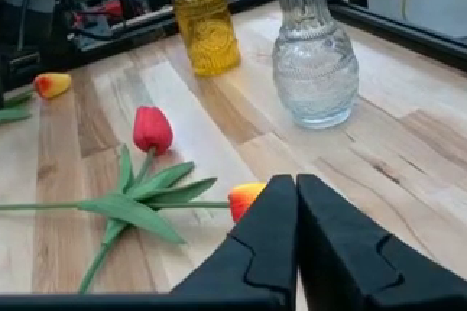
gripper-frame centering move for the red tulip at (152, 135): left 9.8 cm, down 10.2 cm
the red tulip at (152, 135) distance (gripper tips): 31.4 cm
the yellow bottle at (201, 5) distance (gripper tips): 44.6 cm
